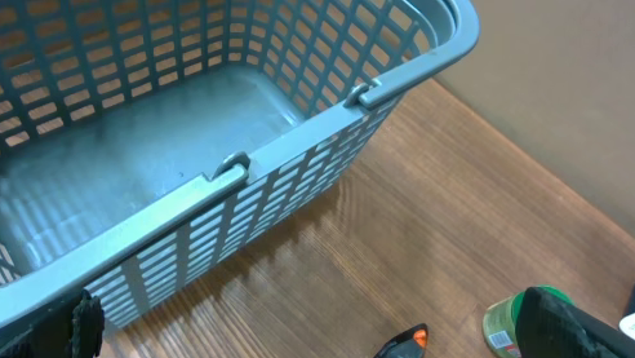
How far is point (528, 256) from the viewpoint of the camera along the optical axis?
576mm

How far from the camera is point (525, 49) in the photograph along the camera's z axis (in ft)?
2.001

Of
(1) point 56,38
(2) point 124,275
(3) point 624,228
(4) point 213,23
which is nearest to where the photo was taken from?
(2) point 124,275

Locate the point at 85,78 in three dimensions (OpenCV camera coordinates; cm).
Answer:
(-25.0, -10.8, 43.9)

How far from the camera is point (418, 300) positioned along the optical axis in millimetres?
504

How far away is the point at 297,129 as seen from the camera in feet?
0.799

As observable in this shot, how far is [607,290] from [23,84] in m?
0.745

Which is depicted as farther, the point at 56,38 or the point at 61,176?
the point at 61,176

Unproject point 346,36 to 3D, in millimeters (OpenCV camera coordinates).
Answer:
(31, -154, 450)

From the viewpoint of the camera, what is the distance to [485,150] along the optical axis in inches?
26.19

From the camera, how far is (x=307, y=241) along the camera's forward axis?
20.06 inches

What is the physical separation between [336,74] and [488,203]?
301mm

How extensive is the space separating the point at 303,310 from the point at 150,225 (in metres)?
0.310

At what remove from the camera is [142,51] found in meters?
0.465

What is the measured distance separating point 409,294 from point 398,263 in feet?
0.128

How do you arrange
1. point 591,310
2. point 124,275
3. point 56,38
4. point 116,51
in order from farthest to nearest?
point 591,310 → point 116,51 → point 56,38 → point 124,275

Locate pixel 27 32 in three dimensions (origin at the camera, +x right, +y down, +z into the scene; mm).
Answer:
(-261, -131, 363)

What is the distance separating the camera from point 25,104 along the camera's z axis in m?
0.409

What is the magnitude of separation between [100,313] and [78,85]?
0.419 m

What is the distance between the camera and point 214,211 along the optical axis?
10.84 inches

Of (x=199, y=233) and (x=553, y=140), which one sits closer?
(x=199, y=233)

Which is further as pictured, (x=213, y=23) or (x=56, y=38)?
(x=213, y=23)

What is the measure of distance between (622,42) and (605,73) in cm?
4.5
